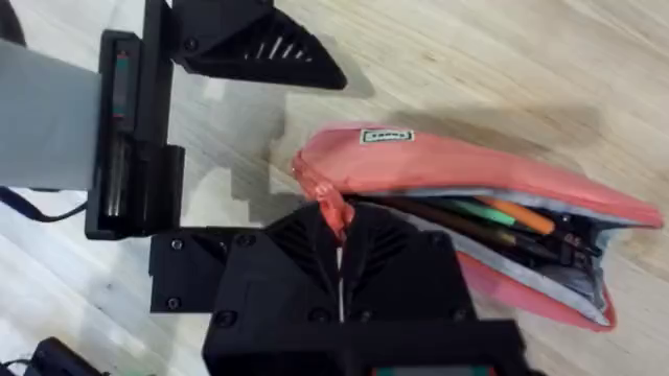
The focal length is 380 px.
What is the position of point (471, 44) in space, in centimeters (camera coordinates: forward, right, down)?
(30.3, 10.5, -11.0)

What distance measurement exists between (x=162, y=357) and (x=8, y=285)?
0.636 feet

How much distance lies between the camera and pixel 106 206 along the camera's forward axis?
0.593 feet

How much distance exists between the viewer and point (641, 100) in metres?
0.28

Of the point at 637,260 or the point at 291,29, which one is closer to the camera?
the point at 291,29

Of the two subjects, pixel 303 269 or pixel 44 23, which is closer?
pixel 303 269

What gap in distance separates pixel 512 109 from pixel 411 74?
0.277 ft

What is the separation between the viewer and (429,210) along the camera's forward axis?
0.723 feet

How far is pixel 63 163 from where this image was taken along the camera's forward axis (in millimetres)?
165

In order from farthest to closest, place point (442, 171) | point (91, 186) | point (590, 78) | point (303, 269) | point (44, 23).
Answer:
point (44, 23) > point (590, 78) > point (442, 171) > point (91, 186) > point (303, 269)

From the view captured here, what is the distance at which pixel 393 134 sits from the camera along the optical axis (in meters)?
0.23

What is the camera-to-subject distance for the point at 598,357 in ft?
0.99

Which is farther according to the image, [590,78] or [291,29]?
[590,78]

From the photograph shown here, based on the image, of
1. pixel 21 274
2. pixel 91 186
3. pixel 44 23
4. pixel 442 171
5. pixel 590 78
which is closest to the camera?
pixel 91 186

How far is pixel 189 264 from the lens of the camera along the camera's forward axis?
0.636 ft

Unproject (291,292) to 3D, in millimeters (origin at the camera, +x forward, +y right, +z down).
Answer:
(140, -17, 40)

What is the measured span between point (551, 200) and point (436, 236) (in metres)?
0.08

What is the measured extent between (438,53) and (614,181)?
6.55 inches

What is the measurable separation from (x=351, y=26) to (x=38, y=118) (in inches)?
9.33

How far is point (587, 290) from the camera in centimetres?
23.5

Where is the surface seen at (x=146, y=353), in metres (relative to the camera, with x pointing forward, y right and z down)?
(0.385, -0.194, 0.173)

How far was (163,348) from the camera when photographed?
14.99 inches

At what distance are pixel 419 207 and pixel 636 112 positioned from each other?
0.651 ft
